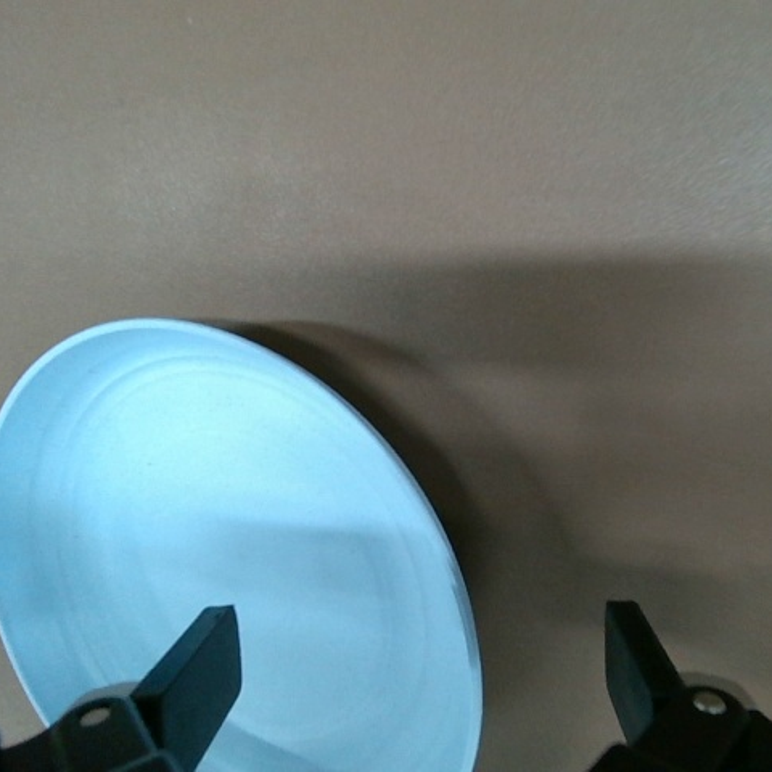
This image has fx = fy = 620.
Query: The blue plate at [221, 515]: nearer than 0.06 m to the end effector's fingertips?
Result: Nope.
